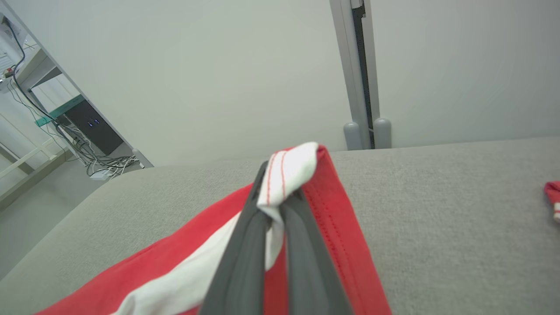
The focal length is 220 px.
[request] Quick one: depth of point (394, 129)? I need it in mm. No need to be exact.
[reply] It's roughly 516 mm from the lens.
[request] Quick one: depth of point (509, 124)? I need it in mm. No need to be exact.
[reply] It's roughly 420 mm from the lens.
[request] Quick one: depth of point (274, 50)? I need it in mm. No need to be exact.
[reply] It's roughly 480 mm from the lens.
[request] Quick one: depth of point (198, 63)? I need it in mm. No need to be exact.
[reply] It's roughly 568 mm from the lens.
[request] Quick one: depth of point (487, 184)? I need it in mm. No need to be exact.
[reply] It's roughly 187 mm from the lens.
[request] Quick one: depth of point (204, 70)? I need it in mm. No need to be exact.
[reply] It's roughly 575 mm from the lens.
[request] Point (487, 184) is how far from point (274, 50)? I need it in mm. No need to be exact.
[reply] 442 mm or so.
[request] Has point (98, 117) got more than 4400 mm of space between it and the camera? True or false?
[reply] False.
